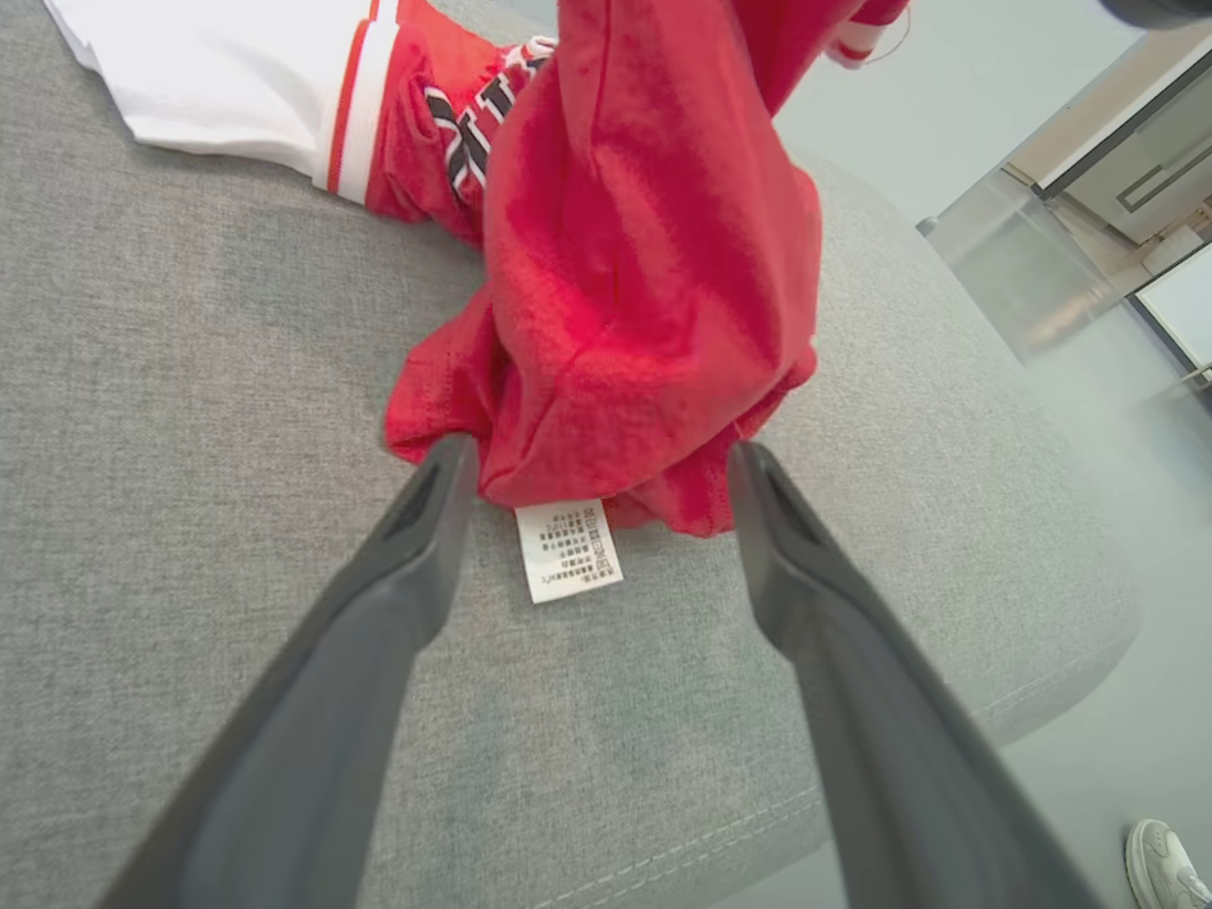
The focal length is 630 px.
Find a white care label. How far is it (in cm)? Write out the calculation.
Position in the image: (571, 548)
Edge pixels: (522, 558), (611, 537)
Size in pixels = sqrt((611 - 522)^2 + (558 - 537)^2) = 91 px
Real size: about 2.6 cm
Distance from the camera = focal length * real size / size in pixels = 630 * 2.6 / 91 = 18.0 cm
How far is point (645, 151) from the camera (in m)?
0.112
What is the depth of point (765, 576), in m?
0.082
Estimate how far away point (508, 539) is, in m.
0.179
